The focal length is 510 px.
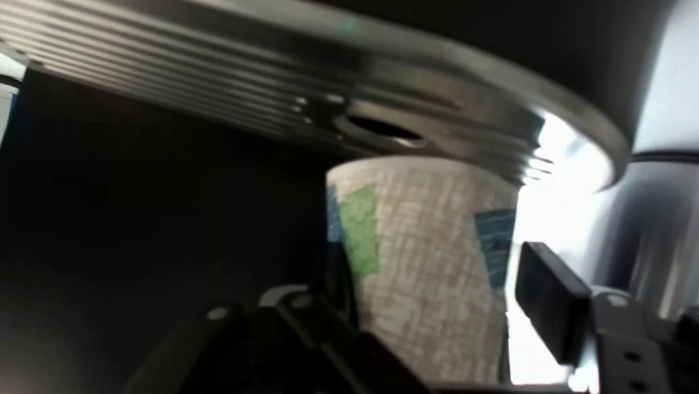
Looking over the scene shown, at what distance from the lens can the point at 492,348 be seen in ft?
0.483

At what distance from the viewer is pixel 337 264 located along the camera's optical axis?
0.472ft

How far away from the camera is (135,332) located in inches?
7.72

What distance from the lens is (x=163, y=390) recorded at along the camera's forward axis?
0.291ft

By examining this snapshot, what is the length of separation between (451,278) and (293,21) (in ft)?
0.287

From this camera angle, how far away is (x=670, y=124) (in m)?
0.186

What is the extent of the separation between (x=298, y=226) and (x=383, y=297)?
0.069 meters

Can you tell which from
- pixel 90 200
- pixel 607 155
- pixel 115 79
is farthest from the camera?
pixel 90 200

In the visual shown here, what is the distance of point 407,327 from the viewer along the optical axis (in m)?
0.143

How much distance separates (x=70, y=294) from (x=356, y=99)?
0.147 meters

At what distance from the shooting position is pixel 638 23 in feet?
0.334

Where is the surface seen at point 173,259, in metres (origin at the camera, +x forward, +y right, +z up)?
(0.199, -0.069, -0.025)

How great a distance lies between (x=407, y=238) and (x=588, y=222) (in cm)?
14.0

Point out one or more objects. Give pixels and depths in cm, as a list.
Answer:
- cup [419, 233]: 14.5 cm

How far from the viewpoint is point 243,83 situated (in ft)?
0.433

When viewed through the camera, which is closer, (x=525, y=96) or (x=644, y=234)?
(x=525, y=96)

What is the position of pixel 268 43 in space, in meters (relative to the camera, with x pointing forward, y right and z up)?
(0.096, -0.015, 0.029)
